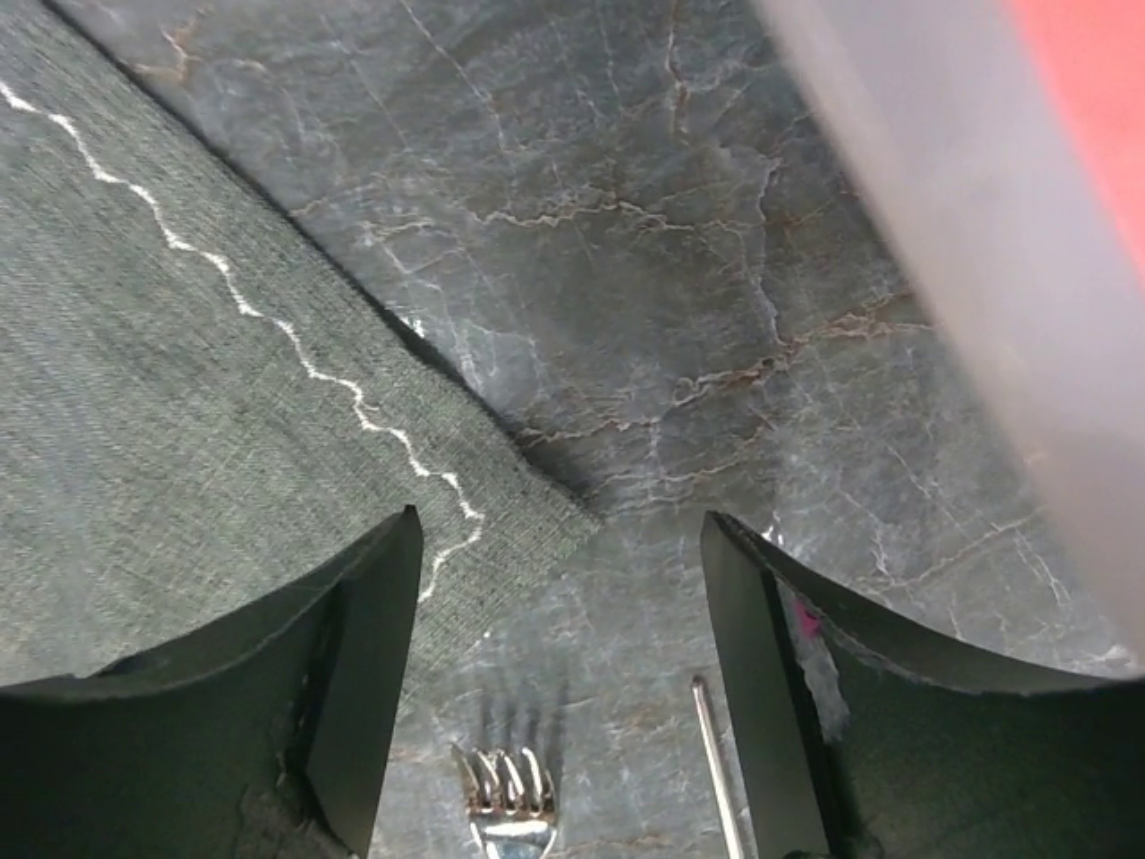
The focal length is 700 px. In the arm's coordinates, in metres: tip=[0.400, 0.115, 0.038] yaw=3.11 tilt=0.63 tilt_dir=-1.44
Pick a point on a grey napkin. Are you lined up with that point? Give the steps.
Grey napkin: at (217, 416)
Going straight down, the gripper lands at: (572, 492)
Gap right in the picture ≈ -0.091 m
Gap up in the picture ≈ 0.018 m
Picture right, in the arm's axes = (cos(yaw), sin(yaw)) = (cos(3.11), sin(3.11)) = (-1.000, 0.032)
Picture up, in the arm's axes = (-sin(yaw), cos(yaw)) = (-0.032, -1.000)
Move = gap right · picture right + gap up · picture up = -0.091 · (-1.000, 0.032) + 0.018 · (-0.032, -1.000) = (0.090, -0.021) m
Goal = tip + move = (0.400, 0.115) + (0.090, -0.021) = (0.490, 0.094) m
Length of the move = √(0.090² + (-0.021)²) = 0.092 m
Lined up (within 0.02 m)? 0.092 ≥ 0.02, so no
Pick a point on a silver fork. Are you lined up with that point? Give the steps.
Silver fork: at (510, 797)
Going straight down, the gripper lands at: (572, 492)
Gap right in the picture ≈ -0.019 m
Gap up in the picture ≈ -0.094 m
Picture right, in the arm's axes = (cos(yaw), sin(yaw)) = (cos(3.11), sin(3.11)) = (-1.000, 0.032)
Picture up, in the arm's axes = (-sin(yaw), cos(yaw)) = (-0.032, -1.000)
Move = gap right · picture right + gap up · picture up = -0.019 · (-1.000, 0.032) + (-0.094) · (-0.032, -1.000) = (0.022, 0.093) m
Goal = tip + move = (0.400, 0.115) + (0.022, 0.093) = (0.422, 0.208) m
Length of the move = √(0.022² + 0.093²) = 0.096 m
Lined up (within 0.02 m)? 0.096 ≥ 0.02, so no
